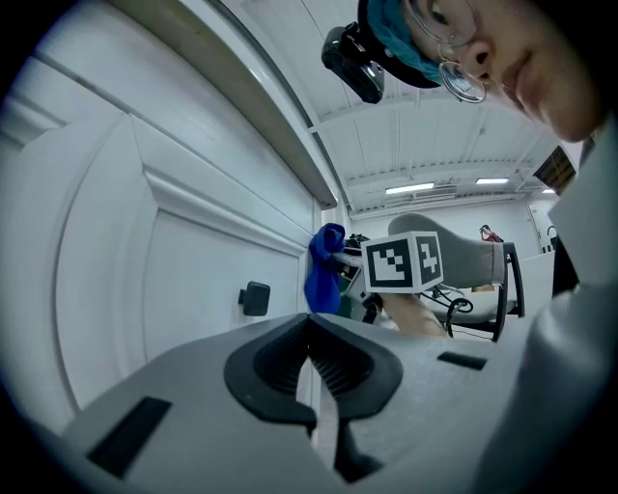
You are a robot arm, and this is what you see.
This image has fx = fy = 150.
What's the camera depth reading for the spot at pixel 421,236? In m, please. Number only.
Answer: 0.14
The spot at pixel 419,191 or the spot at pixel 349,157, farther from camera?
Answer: spot at pixel 419,191
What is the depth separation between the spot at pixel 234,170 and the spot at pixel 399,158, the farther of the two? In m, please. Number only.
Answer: 2.44
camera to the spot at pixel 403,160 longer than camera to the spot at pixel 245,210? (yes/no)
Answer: Yes
